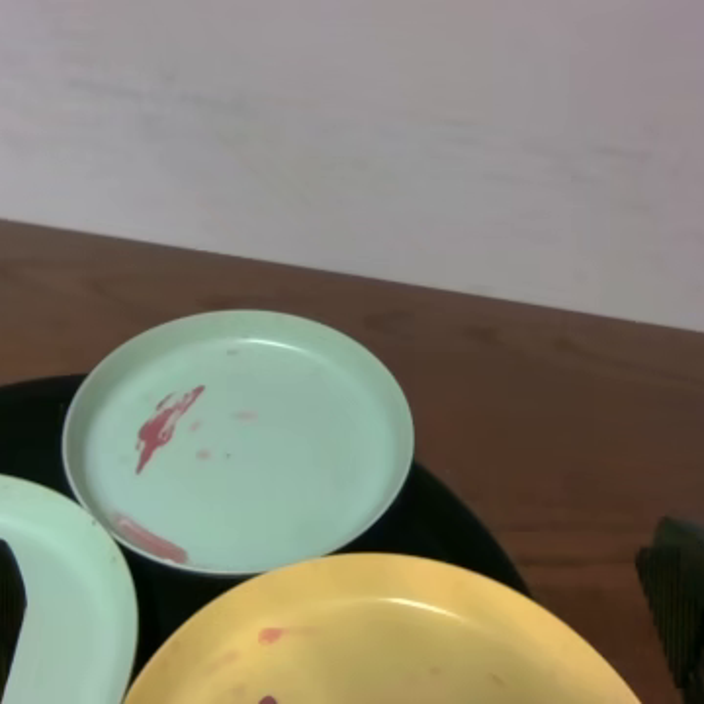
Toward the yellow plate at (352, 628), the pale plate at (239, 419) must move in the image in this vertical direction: down.
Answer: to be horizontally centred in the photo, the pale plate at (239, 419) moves right.
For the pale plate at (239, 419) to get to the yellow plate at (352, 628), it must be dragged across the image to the right.
